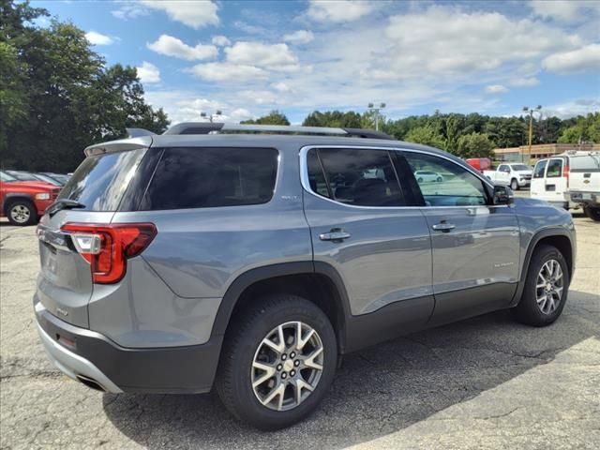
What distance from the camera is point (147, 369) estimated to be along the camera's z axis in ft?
8.09

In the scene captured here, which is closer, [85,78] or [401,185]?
[401,185]

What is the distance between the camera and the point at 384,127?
7638 cm

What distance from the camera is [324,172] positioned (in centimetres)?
319

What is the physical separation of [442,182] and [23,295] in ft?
17.4

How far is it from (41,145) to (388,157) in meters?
39.5

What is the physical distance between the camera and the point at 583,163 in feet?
44.9

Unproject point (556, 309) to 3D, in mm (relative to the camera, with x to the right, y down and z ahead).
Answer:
(2517, 833, 4613)

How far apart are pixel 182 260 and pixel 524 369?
2.79 meters

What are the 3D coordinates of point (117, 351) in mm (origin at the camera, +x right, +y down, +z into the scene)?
(-941, 651, 2426)

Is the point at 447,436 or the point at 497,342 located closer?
the point at 447,436

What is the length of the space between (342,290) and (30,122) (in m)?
38.6

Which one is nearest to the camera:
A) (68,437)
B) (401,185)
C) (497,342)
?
(68,437)

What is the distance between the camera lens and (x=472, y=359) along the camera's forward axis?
3840 mm

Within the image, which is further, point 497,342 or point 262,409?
point 497,342

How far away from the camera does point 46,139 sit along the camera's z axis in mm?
37125

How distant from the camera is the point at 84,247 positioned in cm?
248

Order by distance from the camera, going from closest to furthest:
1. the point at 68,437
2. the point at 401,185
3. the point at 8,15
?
1. the point at 68,437
2. the point at 401,185
3. the point at 8,15

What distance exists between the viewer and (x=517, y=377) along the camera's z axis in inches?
138

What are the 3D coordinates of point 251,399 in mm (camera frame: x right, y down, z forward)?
(-278, 1007, 2707)

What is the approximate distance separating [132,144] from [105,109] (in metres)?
40.0

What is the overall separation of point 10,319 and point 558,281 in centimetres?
572

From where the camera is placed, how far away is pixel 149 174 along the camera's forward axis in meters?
2.58
